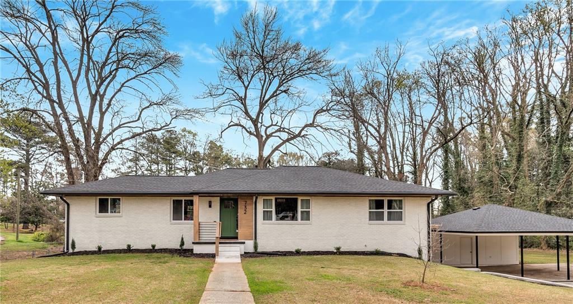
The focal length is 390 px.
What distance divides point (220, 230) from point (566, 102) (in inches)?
877

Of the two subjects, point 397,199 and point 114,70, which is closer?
point 397,199

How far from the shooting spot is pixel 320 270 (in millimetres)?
12164

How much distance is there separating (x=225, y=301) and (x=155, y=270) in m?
4.73

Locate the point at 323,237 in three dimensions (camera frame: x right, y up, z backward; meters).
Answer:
(1.56, -3.63, -16.47)

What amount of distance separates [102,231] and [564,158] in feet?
86.2

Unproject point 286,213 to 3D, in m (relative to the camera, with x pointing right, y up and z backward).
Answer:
(0.01, -2.66, -16.66)

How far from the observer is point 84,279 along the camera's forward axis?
33.4 feet

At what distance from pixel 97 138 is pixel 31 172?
12.5 metres

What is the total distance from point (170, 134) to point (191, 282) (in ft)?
93.1

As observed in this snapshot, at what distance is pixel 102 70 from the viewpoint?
2567 cm

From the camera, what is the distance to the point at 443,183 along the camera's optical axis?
96.0 ft

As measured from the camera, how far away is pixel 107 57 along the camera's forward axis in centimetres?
2564

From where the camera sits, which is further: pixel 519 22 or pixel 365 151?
pixel 365 151

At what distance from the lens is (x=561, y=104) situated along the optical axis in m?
24.4

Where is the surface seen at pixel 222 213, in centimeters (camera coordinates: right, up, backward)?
(-289, -277, -1747)

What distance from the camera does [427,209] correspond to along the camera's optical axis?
1677 centimetres

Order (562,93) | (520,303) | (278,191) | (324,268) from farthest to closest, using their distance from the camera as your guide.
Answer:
(562,93) → (278,191) → (324,268) → (520,303)

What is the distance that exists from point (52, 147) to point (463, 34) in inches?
1164

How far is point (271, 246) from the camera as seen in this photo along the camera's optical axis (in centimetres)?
1639

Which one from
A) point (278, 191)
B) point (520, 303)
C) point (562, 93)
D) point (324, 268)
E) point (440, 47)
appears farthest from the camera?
point (440, 47)

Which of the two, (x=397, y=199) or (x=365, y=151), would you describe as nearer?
(x=397, y=199)

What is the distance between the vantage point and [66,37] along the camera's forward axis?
24750 millimetres
